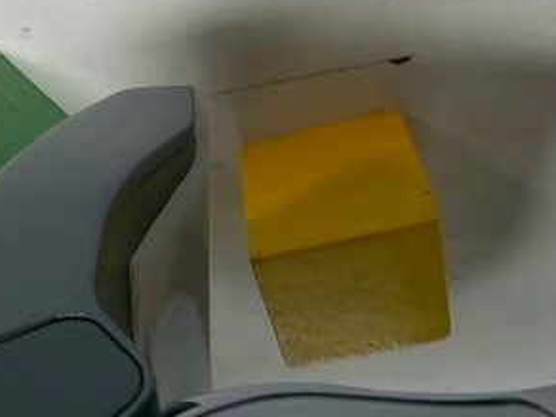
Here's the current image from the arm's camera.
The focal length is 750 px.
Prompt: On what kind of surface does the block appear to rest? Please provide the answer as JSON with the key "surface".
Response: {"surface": "a pale, off-white surface"}

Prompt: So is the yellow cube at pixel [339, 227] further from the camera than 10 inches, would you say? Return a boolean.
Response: False

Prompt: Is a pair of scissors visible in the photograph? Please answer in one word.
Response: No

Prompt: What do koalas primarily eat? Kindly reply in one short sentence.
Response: Koalas primarily eat eucalyptus leaves.

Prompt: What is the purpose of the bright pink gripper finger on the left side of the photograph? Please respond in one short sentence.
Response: The gripper finger on the left is grey, not bright pink.

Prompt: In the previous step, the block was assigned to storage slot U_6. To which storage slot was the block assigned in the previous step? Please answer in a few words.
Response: Storage slot U_6

